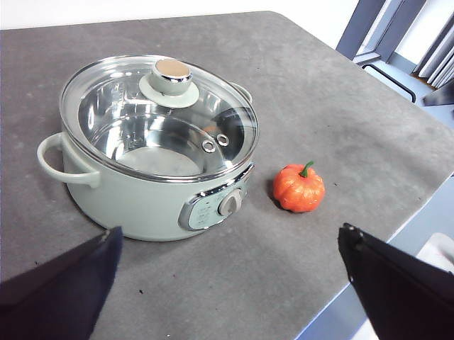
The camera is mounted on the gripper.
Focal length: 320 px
Between the pumpkin near (299,188) and the pot near (145,191), the one lying at greater depth is the pumpkin.
The pumpkin near (299,188) measures 3.3 in across.
The distance of the pumpkin near (299,188) from the pot near (145,191) is about 10.0 in.
